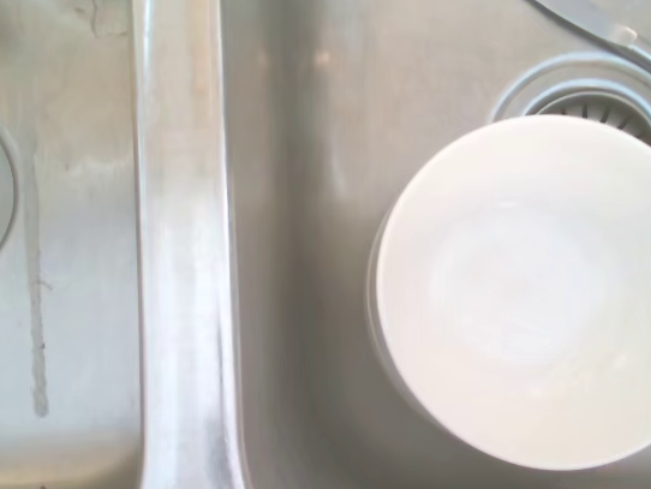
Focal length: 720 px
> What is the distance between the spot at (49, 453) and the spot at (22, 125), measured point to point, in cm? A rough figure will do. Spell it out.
Eighteen centimetres.
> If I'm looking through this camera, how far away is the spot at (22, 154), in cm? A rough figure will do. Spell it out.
Forty-one centimetres.
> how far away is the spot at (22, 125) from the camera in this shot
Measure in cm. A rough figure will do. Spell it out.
Forty-one centimetres.
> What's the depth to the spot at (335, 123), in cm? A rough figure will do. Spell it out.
Thirty-nine centimetres.
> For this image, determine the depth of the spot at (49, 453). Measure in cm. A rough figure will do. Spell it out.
Forty centimetres.
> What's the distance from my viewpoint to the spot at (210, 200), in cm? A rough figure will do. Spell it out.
Twenty-three centimetres.
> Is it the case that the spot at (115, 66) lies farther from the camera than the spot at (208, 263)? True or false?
True.
